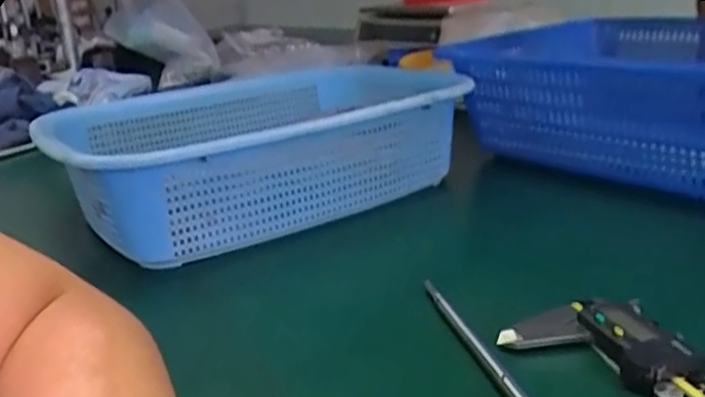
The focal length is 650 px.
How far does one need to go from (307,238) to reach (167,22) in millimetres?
685

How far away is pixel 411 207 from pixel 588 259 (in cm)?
18.3

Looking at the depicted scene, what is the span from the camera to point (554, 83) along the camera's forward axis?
0.473m

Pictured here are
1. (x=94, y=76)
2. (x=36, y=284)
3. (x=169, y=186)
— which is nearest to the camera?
(x=36, y=284)

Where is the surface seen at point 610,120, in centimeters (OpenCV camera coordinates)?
(20.0, -6.1, 50.6)

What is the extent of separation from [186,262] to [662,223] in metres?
0.351

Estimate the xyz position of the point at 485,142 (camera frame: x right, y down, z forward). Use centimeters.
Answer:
(12.1, -5.1, 59.3)

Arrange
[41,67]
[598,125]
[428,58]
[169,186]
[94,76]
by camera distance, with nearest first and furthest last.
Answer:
[169,186] → [598,125] → [428,58] → [94,76] → [41,67]

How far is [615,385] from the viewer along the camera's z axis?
30.2 cm

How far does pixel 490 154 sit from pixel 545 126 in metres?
0.072

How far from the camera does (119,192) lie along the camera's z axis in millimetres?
413

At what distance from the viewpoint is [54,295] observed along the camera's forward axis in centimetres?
26.3

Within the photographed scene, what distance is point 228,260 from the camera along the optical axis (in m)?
0.458

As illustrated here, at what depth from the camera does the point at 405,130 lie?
49.9 cm

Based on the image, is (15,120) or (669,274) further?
(15,120)

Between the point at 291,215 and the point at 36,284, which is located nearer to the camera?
the point at 36,284

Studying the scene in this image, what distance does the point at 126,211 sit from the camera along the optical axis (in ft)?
1.389

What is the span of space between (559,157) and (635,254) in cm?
10.2

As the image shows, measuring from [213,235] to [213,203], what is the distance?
0.025 meters

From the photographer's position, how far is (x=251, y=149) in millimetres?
422

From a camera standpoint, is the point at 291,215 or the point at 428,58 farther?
the point at 428,58

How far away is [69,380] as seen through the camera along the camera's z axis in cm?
22.9

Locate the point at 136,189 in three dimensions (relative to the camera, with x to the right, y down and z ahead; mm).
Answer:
(-135, -5, 410)
